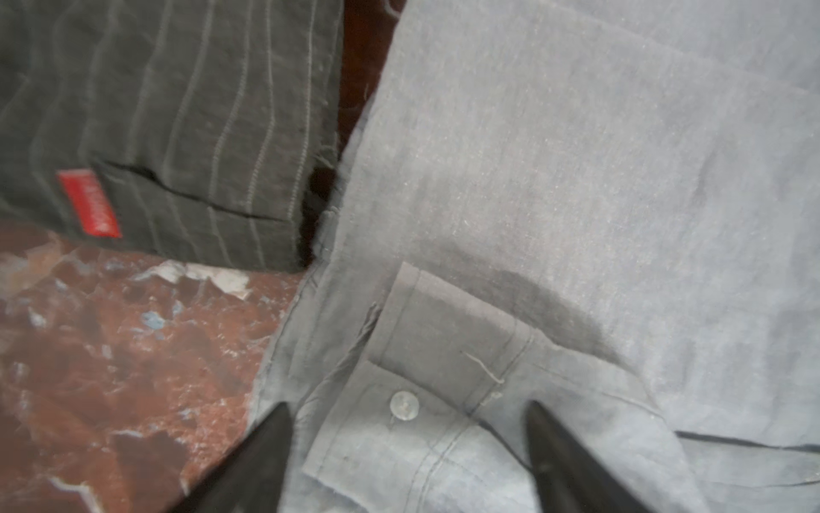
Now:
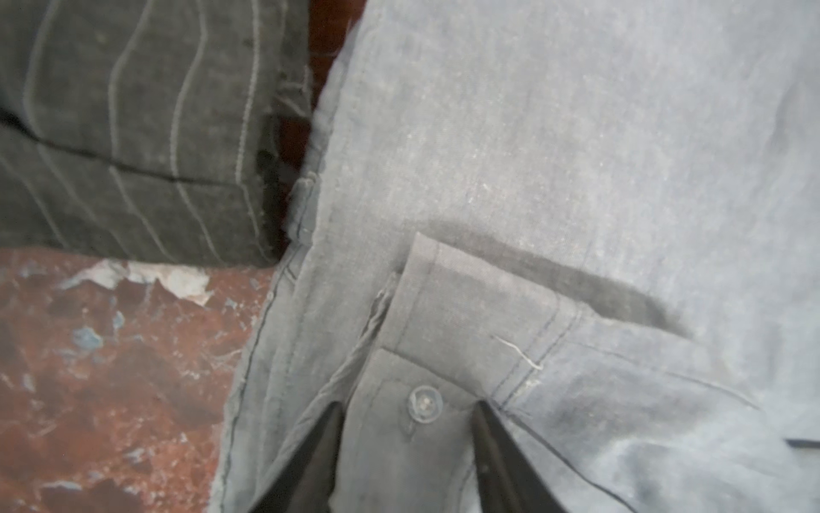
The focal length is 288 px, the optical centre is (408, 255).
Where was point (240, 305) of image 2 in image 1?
[271, 301]
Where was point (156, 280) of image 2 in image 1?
[208, 278]
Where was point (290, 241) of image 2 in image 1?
[314, 257]
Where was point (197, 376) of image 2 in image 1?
[236, 354]
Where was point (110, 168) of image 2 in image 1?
[208, 207]
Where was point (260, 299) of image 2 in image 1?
[288, 298]
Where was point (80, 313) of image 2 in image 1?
[148, 300]
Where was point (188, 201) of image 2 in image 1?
[254, 229]
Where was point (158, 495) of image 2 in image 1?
[200, 446]
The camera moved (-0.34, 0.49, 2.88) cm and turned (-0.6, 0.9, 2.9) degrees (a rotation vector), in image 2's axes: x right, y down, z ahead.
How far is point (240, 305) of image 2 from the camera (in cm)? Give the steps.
In image 1: (271, 301)
Lens distortion: small
Corrected for the turn = (271, 301) rotated by (0.6, -0.9, -2.9) degrees = (268, 305)
Disparity in x = 268 - 240 = 28 px
Pixels from centre = 268 - 408 = -140 px
Depth = (focal length · move right - pixels from centre · move ahead) / disparity = (288 · (-0.34) - (-140) · 2.88) / 28 = (-97.92 - (-403.2)) / 28 = 305.28 / 28 = 10.9 cm
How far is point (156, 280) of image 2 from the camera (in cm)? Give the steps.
In image 1: (208, 278)
Lens distortion: small
Corrected for the turn = (208, 278) rotated by (0.6, -0.9, -2.9) degrees = (203, 286)
Disparity in x = 203 - 156 = 47 px
Pixels from centre = 203 - 408 = -205 px
Depth = (focal length · move right - pixels from centre · move ahead) / disparity = (288 · (-0.34) - (-205) · 2.88) / 47 = (-97.92 - (-590.4)) / 47 = 492.48 / 47 = 10.5 cm
